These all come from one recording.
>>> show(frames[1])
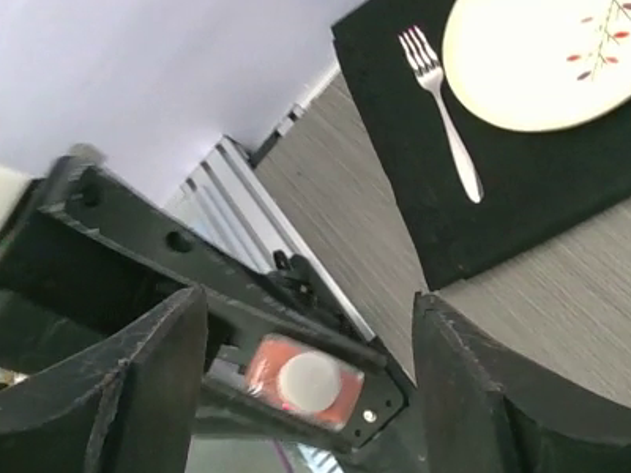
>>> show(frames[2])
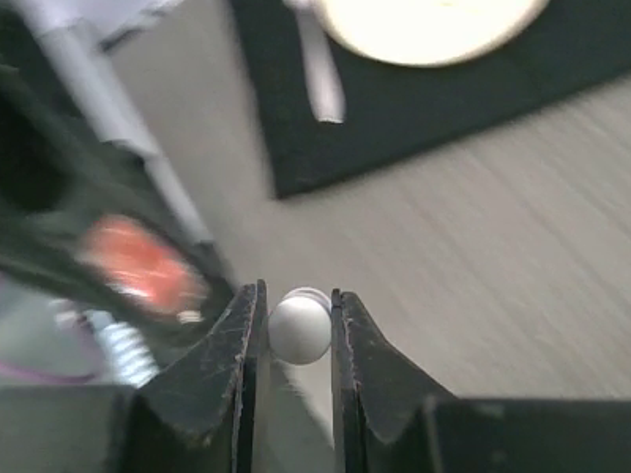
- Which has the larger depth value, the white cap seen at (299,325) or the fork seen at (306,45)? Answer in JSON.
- {"result": "fork"}
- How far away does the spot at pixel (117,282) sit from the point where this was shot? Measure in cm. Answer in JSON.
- {"result_cm": 21.1}
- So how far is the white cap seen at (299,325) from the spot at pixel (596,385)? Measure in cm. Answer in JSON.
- {"result_cm": 36.0}
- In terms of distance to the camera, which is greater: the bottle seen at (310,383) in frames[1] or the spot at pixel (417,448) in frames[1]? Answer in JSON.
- {"result": "spot at pixel (417,448) in frames[1]"}
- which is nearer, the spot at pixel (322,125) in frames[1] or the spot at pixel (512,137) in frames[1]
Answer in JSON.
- {"result": "spot at pixel (512,137) in frames[1]"}
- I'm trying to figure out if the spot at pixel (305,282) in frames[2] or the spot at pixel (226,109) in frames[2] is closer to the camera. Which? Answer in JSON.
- {"result": "spot at pixel (305,282) in frames[2]"}
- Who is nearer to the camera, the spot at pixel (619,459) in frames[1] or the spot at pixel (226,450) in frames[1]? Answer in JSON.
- {"result": "spot at pixel (619,459) in frames[1]"}
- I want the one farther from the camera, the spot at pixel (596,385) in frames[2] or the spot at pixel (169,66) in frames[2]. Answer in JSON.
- {"result": "spot at pixel (169,66) in frames[2]"}
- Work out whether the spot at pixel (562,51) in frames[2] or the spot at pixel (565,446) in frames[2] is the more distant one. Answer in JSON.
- {"result": "spot at pixel (562,51) in frames[2]"}
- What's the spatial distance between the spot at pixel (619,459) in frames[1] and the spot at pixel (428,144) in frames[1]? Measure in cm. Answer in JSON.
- {"result_cm": 55.0}
